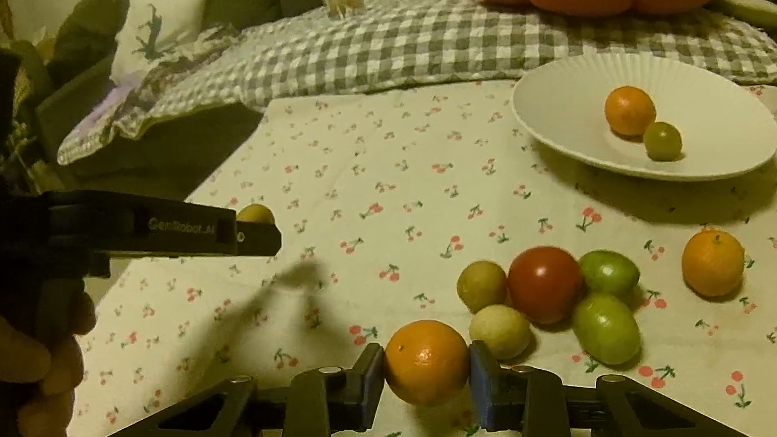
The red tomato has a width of 3 centimetres.
